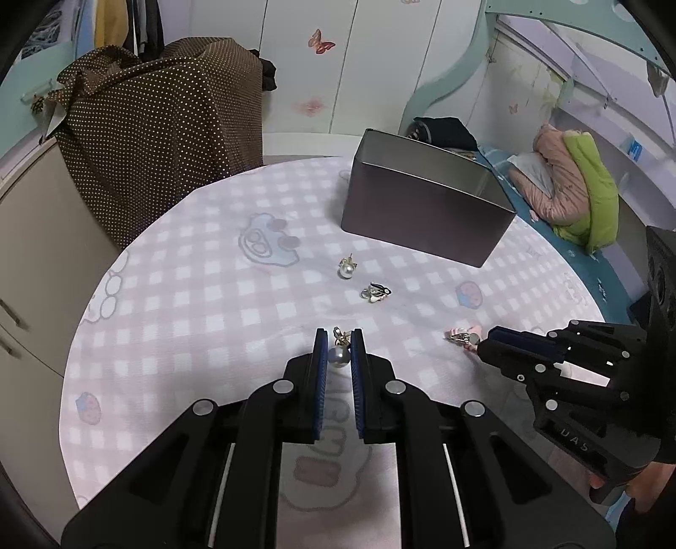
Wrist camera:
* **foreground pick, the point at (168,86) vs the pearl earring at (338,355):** the pearl earring at (338,355)
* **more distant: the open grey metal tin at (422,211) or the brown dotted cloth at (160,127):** the brown dotted cloth
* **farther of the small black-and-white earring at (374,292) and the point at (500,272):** the point at (500,272)
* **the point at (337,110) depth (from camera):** 45 inches
